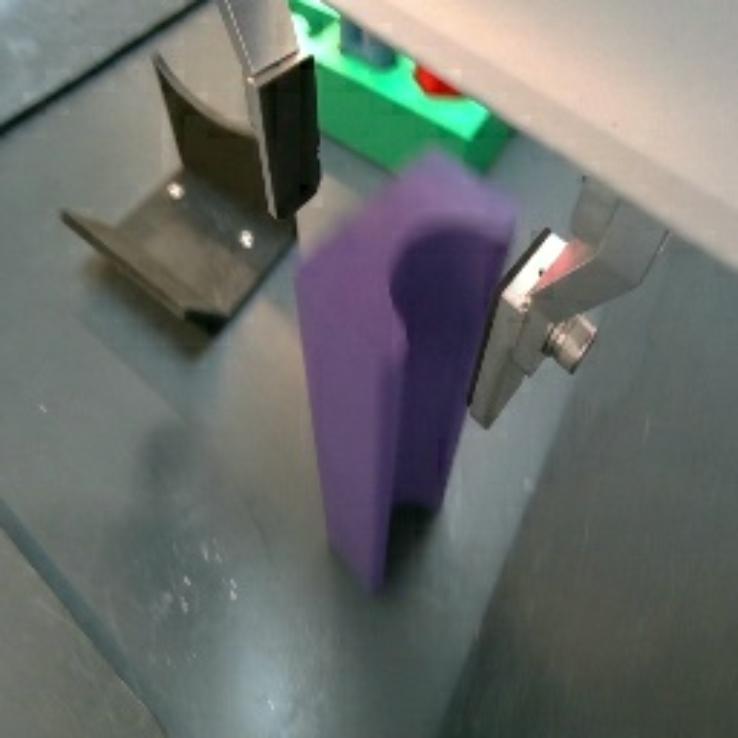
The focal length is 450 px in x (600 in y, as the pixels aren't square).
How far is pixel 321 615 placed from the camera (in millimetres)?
224

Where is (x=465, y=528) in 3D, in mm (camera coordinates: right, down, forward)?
(57, 65, 242)

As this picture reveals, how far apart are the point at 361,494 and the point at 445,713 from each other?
9.4 centimetres

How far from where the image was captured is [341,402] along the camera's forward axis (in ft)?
0.481

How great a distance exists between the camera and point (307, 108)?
6.16 inches

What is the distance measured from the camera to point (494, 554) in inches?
9.27

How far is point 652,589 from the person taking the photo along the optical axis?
168 millimetres

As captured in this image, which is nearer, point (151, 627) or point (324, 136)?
point (151, 627)

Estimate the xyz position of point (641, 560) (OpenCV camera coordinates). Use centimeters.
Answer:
(11.2, 5.7, 17.7)

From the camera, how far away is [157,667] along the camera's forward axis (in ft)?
0.701

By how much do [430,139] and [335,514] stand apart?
0.228m

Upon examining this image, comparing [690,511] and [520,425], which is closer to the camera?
[690,511]

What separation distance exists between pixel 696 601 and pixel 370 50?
0.337m

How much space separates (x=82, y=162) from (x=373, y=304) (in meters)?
0.384

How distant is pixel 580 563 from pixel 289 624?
0.452 ft

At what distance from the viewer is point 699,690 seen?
5.52 inches

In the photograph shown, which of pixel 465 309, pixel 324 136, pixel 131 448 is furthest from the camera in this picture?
pixel 324 136

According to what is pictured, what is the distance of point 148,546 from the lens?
0.786ft

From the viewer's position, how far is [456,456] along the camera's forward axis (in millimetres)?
261

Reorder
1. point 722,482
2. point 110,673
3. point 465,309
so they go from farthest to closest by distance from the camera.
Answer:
point 110,673
point 722,482
point 465,309

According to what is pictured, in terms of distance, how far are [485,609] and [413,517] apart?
50mm

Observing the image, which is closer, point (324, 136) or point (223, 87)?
point (324, 136)

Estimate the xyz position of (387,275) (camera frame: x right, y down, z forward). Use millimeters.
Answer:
(7, -19, 122)
